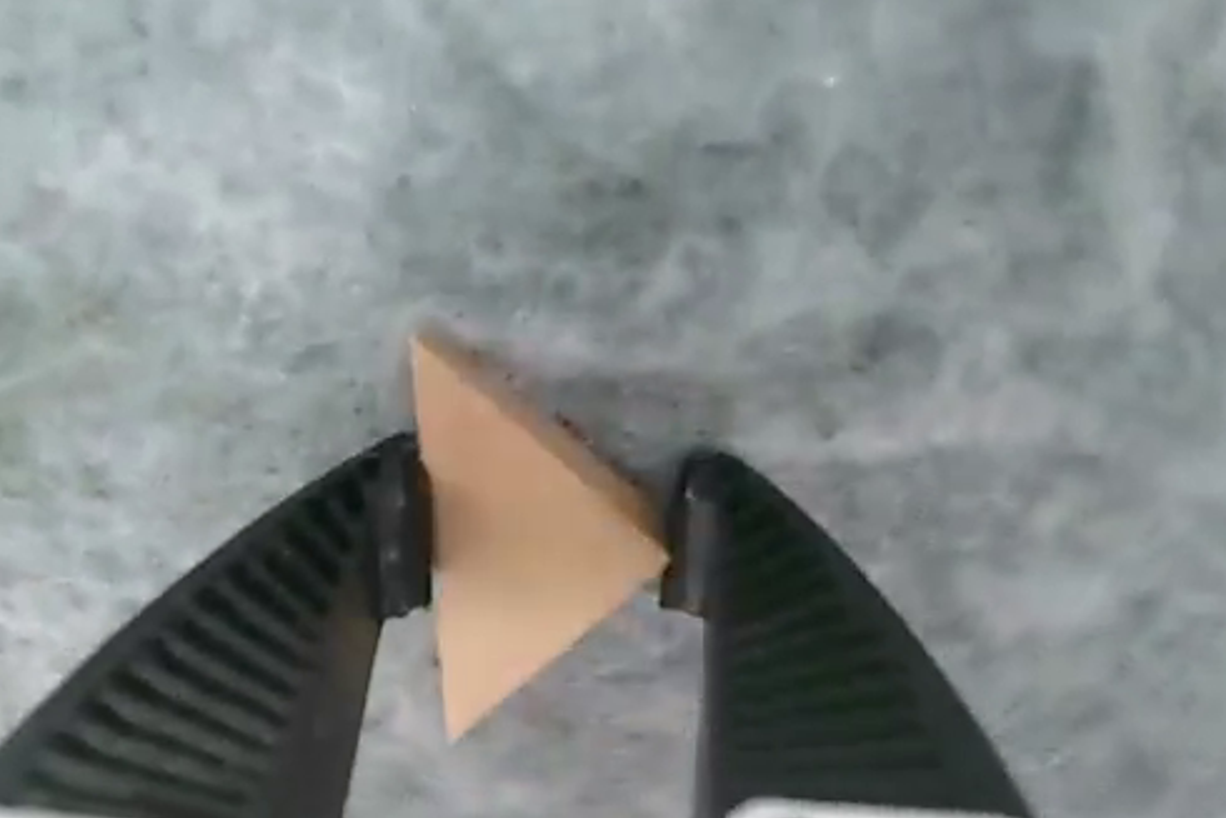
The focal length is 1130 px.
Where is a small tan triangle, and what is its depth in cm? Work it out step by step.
Pixel: (516, 561)
Edge pixels: (434, 536), (655, 515)
Apparent span = √((655 - 434)² + (536 - 515)²) = 222 px
Physical span ≈ 2.3 cm
Depth = focal length × physical span / apparent span = 1130 × 2.3 / 222 = 11.7 cm
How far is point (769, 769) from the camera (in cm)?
8.3
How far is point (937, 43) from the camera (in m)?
0.10
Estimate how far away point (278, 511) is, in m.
0.11
